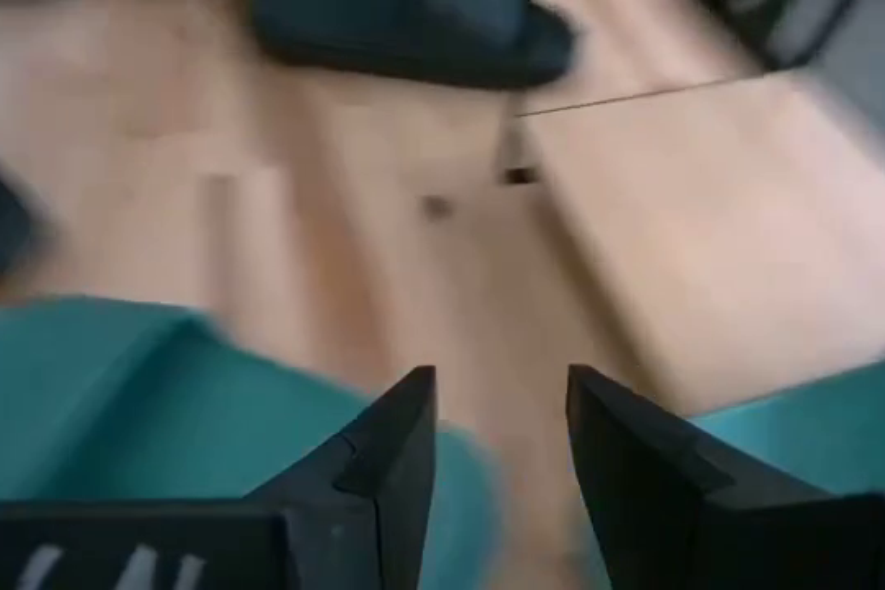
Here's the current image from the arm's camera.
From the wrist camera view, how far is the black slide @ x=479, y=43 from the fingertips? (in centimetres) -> It measures 32.8 cm.
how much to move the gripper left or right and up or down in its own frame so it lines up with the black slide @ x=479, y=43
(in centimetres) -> Move the gripper 0.3 cm to the right and 9.2 cm up.
